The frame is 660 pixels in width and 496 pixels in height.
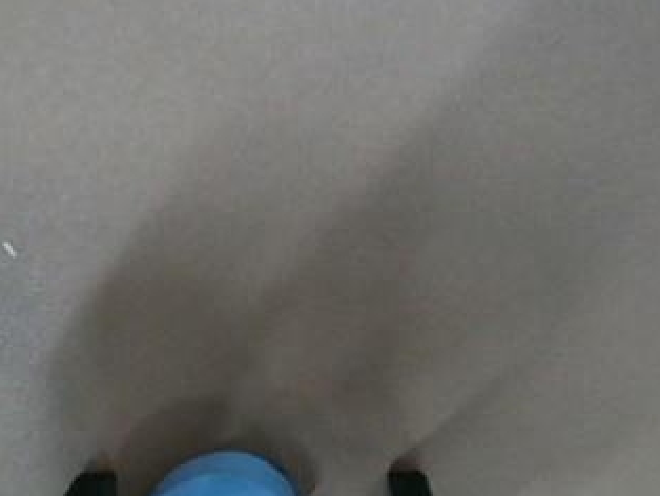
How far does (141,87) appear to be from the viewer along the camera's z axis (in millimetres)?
137

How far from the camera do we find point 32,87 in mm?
137

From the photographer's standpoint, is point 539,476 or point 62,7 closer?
point 62,7

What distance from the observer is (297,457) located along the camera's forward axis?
154 millimetres

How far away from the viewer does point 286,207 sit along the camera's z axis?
5.62 inches

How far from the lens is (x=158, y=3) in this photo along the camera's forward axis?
0.134 m

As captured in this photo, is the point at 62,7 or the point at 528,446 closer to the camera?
the point at 62,7

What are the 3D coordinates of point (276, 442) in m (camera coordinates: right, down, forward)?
(-0.010, 0.036, 0.153)

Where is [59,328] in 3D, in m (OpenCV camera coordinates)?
(-0.049, 0.015, 0.147)

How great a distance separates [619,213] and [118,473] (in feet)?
0.339

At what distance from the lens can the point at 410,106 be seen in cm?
13.9

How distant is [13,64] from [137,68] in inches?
0.84

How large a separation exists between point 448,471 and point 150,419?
0.057 meters

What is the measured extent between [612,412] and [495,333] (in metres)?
0.027

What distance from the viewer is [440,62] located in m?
0.137

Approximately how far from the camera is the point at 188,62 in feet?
0.448

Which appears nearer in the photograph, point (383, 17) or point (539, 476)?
point (383, 17)

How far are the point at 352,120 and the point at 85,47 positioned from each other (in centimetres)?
4.7

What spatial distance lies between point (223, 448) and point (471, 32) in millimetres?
87

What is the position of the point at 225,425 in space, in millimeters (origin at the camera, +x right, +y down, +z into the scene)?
(-19, 33, 152)

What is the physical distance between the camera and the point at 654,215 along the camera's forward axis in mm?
144
